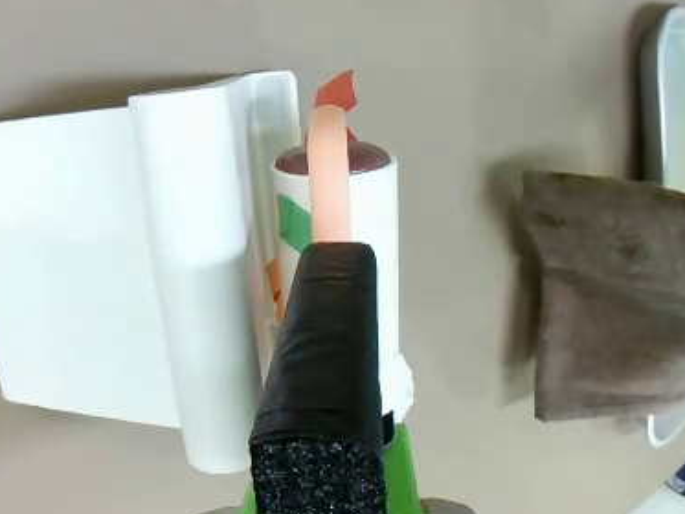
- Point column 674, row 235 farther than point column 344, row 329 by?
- approximately 19.3 cm
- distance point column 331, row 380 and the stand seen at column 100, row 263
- approximately 11.4 cm
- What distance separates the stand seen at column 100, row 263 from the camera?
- approximately 19.1 cm
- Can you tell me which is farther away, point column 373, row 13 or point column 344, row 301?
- point column 373, row 13
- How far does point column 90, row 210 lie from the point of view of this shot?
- approximately 18.7 cm
